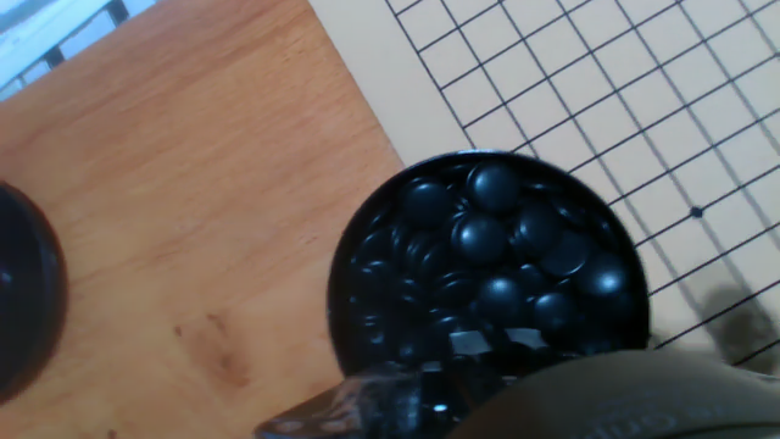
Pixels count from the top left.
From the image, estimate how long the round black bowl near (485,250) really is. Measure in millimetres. 124 mm
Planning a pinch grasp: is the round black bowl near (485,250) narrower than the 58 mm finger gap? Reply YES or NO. NO
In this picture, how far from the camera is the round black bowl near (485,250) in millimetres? 224 mm
